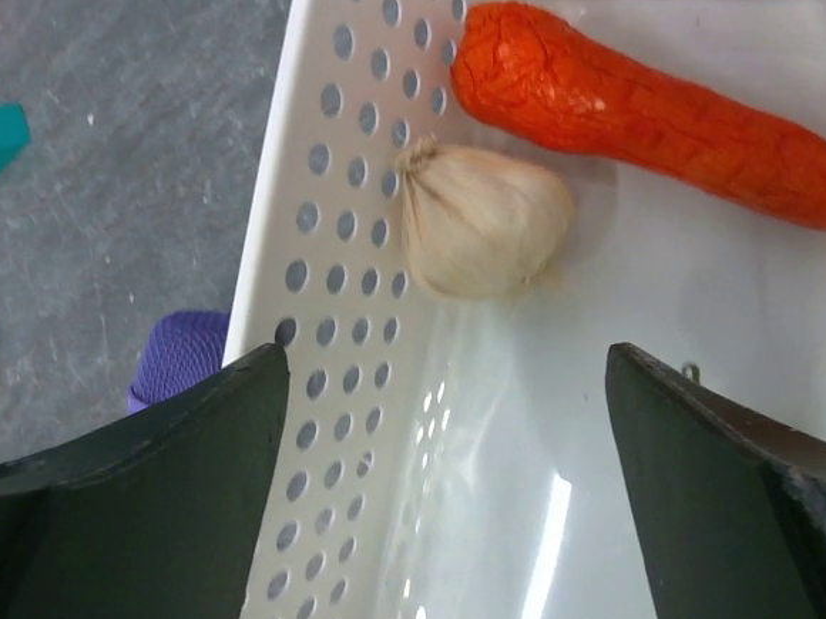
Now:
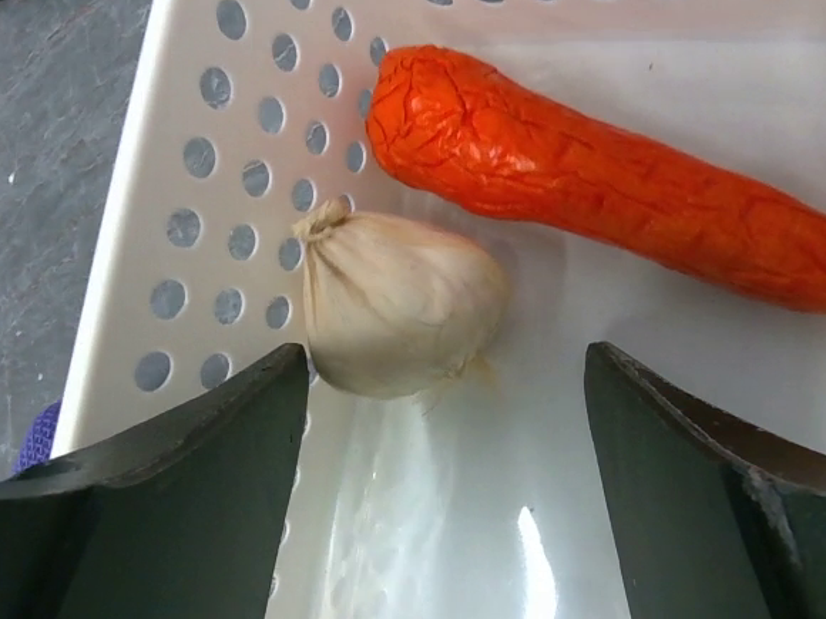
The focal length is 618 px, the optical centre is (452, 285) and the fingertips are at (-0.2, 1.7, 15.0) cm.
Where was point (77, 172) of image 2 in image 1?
[156, 114]
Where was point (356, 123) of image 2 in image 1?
[441, 70]
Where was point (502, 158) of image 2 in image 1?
[577, 99]
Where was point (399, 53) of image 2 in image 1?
[486, 8]
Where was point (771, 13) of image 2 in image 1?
out of view
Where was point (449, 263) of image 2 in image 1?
[527, 185]
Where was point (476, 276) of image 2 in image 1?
[552, 197]
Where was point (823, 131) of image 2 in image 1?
out of view
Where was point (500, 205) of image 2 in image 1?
[572, 139]
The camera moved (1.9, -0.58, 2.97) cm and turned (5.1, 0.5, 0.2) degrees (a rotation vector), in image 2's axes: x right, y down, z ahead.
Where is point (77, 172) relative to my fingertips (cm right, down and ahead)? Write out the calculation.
Same point in image 1: (156, 114)
Lens distortion: small
Without the rotation = (156, 114) rotated by (-5.1, -0.5, -0.2) degrees = (155, 172)
Parallax in x = 155 − 77 = 78 px
Pixels from centre = 155 − 452 = -297 px
Depth = (focal length × move right − pixels from centre × move ahead) / parallax = (618 × 1.9 − (-297) × 2.97) / 78 = (1174.2 − (-882.09)) / 78 = 2056.29 / 78 = 26.4 cm
Right of the camera = (x − centre x) × depth / focal length = (77 − 452) × 26.4 / 618 = -16.0 cm
Down from the camera = (y − centre y) × depth / focal length = (172 − 285) × 26.4 / 618 = -4.8 cm
Offset = (right, down, depth) − fingertips = (-16.0, -4.8, 26.4) − (-0.2, 1.7, 15.0) = (-15.8, -6.5, 11.4) cm
Between the fingers? no
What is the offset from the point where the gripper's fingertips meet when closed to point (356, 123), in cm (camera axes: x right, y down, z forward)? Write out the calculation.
Same point in image 1: (441, 70)
Lens distortion: small
Without the rotation = (441, 70) rotated by (-5.1, -0.5, -0.2) degrees = (435, 130)
Parallax in x = 435 − 356 = 79 px
Pixels from centre = 435 − 452 = -17 px
Depth = (focal length × move right − pixels from centre × move ahead) / parallax = (618 × 1.9 − (-17) × 2.97) / 79 = (1174.2 − (-50.49)) / 79 = 1224.69 / 79 = 15.5 cm
Right of the camera = (x − centre x) × depth / focal length = (356 − 452) × 15.5 / 618 = -2.4 cm
Down from the camera = (y − centre y) × depth / focal length = (123 − 285) × 15.5 / 618 = -4.1 cm
Offset = (right, down, depth) − fingertips = (-2.4, -4.1, 15.5) − (-0.2, 1.7, 15.0) = (-2.2, -5.8, 0.5) cm
Between the fingers? no
